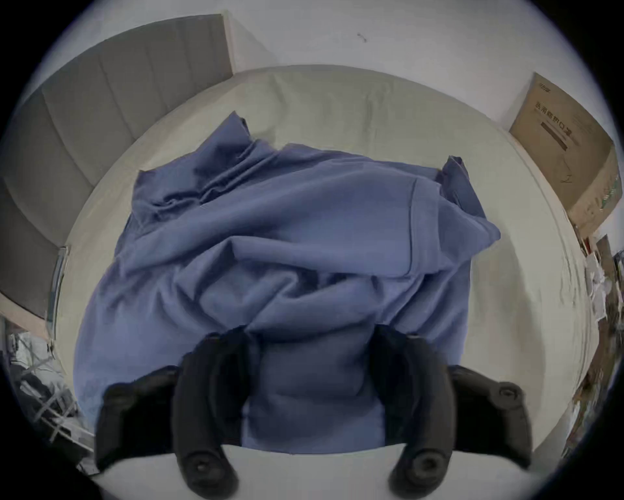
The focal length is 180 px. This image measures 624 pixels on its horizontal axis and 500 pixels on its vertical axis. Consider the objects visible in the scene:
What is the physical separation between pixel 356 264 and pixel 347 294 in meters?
0.020

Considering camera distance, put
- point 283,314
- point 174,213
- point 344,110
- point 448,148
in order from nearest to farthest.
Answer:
point 283,314, point 174,213, point 448,148, point 344,110

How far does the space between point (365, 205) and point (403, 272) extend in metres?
0.054

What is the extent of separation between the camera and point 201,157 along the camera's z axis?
6.41 inches

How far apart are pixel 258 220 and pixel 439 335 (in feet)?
0.559

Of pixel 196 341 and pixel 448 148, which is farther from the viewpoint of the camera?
pixel 448 148

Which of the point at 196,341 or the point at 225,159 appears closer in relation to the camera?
the point at 196,341

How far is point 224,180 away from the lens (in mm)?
170

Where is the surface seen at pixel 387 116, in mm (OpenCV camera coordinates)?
(119, -214, 229)

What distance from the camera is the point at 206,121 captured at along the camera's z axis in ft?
0.760

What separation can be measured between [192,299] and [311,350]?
0.323 feet

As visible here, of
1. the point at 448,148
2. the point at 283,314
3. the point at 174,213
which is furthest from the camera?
the point at 448,148

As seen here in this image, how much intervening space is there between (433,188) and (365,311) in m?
0.113

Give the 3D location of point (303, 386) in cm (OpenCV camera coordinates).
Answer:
(-0.6, 9.1, 10.3)

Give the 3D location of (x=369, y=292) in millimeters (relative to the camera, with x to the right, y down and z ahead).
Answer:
(38, 28, 119)

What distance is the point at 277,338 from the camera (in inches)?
4.54

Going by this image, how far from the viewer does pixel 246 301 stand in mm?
121

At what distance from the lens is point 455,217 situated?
12.8 cm

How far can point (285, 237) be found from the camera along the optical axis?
0.133 metres

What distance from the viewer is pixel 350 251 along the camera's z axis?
0.121 meters

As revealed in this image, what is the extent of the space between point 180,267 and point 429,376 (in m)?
0.188

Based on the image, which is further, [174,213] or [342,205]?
[174,213]

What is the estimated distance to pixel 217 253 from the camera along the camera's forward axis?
0.126 metres
